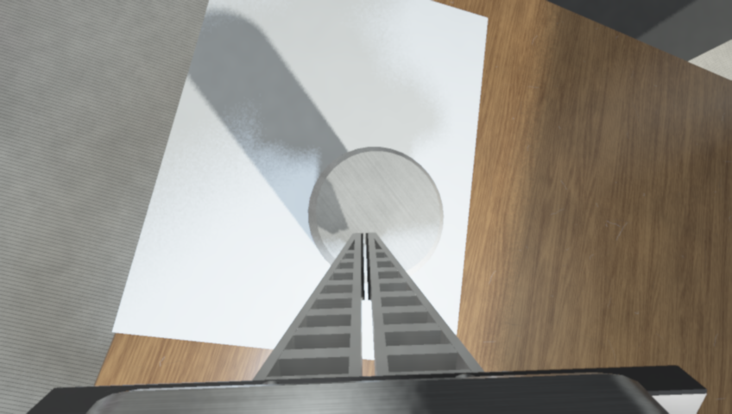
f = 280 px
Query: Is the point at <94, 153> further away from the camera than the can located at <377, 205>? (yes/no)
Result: Yes.
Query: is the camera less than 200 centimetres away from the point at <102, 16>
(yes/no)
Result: Yes.
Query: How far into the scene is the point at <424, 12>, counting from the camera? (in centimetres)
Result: Its depth is about 29.7 centimetres.
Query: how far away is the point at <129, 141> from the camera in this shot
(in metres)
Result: Somewhere near 1.068 metres.
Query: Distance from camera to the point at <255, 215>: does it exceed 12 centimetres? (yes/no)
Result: Yes.
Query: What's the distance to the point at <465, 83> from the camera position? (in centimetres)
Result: 29.4 centimetres from the camera.
